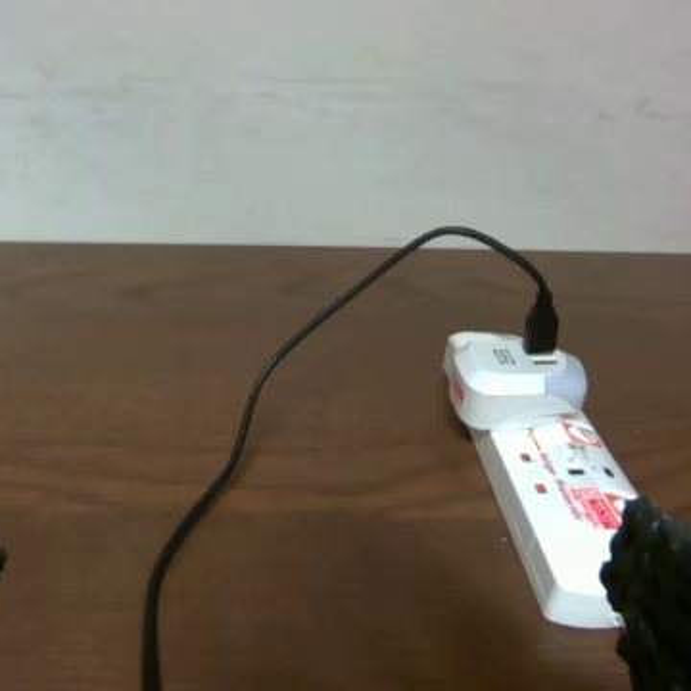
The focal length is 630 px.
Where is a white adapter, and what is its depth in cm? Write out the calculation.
Pixel: (563, 488)
Edges: (498, 496), (608, 449)
Span in the image = sqrt((608 - 498)^2 + (496 - 449)^2) = 120 px
Physical span: about 6.0 cm
Distance from the camera = focal length * physical span / span in the image = 630 * 6.0 / 120 = 31.5 cm
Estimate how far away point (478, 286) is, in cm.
53.3
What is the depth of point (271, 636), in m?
0.26
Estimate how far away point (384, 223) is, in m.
0.61
